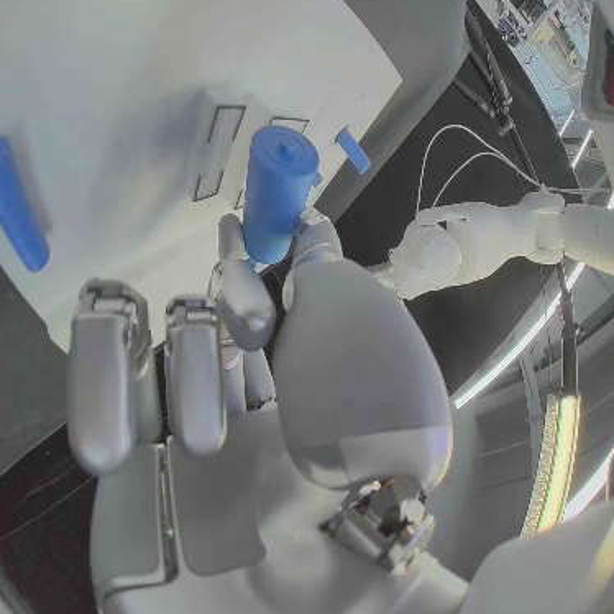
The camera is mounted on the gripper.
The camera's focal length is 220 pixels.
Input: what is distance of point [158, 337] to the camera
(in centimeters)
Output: about 26.7 centimeters
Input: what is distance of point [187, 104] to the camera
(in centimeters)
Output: about 7.4 centimeters
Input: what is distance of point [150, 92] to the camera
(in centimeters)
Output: about 5.6 centimeters
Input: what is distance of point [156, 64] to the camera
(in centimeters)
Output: about 5.0 centimeters
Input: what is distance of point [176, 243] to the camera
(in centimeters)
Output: about 15.1 centimeters
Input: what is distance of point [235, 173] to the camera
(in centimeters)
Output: about 12.4 centimeters
